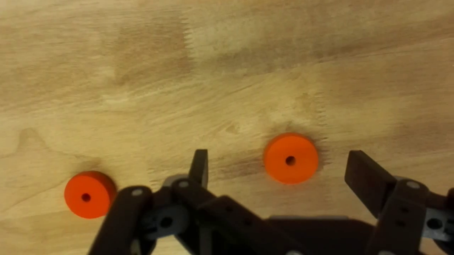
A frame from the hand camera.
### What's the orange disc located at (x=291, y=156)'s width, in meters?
0.038 m

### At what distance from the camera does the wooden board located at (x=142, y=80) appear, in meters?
0.189 m

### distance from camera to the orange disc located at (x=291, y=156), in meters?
0.184 m

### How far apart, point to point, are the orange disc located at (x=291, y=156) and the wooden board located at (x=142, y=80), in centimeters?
11.9 cm

